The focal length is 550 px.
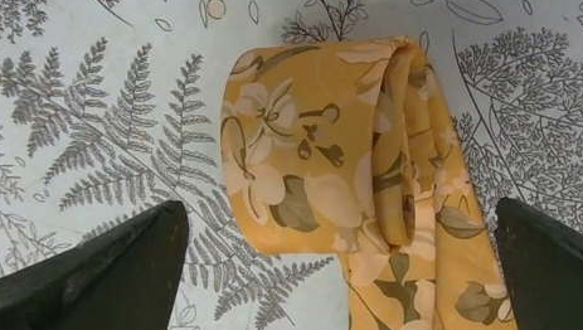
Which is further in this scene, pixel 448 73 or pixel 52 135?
pixel 52 135

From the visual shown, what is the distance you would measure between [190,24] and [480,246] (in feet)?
0.457

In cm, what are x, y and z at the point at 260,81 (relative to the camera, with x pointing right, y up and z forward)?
(-0.9, 2.6, 16.7)

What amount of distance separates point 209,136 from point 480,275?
120 millimetres

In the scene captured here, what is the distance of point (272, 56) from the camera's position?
173mm

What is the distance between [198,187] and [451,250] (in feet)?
0.342

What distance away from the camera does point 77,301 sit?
0.308ft

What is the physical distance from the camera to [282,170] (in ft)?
0.531

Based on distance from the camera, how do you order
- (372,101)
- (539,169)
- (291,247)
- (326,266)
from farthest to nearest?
(326,266)
(539,169)
(291,247)
(372,101)

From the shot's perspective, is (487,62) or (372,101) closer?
(372,101)

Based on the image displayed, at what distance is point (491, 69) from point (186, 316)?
0.166 meters

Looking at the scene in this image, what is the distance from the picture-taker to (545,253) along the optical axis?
109 mm

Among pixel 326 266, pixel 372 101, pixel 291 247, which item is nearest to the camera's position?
pixel 372 101

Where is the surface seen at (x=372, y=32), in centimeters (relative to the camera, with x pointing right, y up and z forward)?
(2.9, 4.8, 19.2)

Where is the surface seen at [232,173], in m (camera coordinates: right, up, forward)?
(-0.018, -0.002, 0.172)

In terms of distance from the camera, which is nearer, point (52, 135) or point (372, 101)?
point (372, 101)

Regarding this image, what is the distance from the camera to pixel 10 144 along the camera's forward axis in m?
0.236

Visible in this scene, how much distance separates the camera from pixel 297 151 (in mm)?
159

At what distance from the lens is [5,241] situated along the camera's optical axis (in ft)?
0.828

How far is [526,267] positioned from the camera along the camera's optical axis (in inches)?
4.73

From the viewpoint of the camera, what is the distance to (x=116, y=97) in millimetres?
220

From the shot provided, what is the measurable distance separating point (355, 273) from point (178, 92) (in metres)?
0.099

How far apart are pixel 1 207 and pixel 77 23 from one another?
0.297ft
